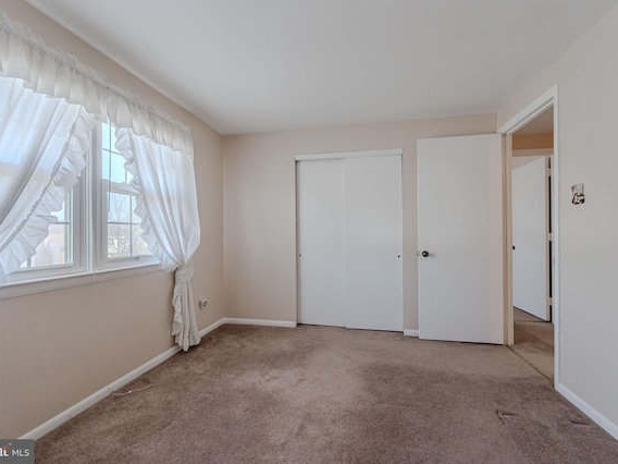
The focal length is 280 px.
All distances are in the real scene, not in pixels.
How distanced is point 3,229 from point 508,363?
3.70 meters

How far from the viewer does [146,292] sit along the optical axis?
237cm

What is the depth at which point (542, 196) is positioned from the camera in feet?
12.2

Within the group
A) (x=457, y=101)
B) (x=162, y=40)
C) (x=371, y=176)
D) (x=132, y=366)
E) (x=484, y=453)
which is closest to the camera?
(x=484, y=453)

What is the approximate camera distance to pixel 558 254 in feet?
6.78

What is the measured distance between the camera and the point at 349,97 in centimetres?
270

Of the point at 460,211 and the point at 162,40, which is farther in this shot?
the point at 460,211

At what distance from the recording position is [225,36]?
5.99 feet

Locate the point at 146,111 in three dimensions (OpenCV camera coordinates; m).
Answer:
(-1.32, -0.98, 2.25)

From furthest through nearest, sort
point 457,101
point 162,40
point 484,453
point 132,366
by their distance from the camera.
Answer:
point 457,101, point 132,366, point 162,40, point 484,453

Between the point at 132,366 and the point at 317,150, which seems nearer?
the point at 132,366

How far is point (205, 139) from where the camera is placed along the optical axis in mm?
3295

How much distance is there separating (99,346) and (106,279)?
47 cm

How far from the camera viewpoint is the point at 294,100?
275cm

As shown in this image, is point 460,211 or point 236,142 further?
point 236,142

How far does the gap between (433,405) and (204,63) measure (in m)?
2.98

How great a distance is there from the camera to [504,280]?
2.96m

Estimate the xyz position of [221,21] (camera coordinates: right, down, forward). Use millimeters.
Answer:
(-537, -1290, 1696)

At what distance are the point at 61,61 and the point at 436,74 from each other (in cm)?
261

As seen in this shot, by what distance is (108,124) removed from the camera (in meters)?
2.07

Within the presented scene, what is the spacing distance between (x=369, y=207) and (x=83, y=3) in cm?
290

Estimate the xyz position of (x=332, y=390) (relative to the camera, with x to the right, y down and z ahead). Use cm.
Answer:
(18, 119, 209)

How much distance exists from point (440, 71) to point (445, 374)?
250cm
